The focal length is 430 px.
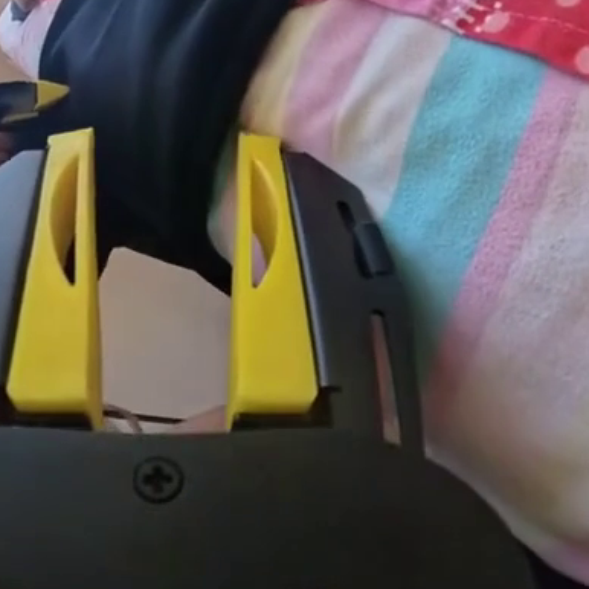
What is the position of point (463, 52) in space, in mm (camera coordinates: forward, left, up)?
(94, -45, 54)

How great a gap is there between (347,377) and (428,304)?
3.3cm

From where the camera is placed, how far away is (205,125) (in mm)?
141

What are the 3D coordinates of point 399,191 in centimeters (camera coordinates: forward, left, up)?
(10.3, -2.6, 2.3)

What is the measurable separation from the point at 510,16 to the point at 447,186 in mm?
45

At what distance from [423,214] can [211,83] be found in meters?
0.09

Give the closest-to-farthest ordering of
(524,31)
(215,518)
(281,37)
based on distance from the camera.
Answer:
(215,518), (524,31), (281,37)

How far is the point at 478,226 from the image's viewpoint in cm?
9.1

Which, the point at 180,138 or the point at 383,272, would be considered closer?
the point at 383,272

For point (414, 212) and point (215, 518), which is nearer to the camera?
point (215, 518)

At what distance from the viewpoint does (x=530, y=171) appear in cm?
8.3

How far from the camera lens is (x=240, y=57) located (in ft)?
0.43

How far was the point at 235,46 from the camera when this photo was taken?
13.1 centimetres

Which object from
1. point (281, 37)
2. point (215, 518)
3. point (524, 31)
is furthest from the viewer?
point (281, 37)

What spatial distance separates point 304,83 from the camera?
12.1 cm

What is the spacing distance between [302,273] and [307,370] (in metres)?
0.02

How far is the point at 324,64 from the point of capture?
118mm

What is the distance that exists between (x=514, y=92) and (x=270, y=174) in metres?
0.06

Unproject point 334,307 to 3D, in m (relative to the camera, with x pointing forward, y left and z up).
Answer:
(0.083, -0.008, -0.003)

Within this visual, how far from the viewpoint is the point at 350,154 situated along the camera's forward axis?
11.1cm

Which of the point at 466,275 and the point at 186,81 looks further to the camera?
the point at 186,81

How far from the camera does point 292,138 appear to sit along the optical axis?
124 millimetres

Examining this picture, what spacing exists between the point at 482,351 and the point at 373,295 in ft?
0.09
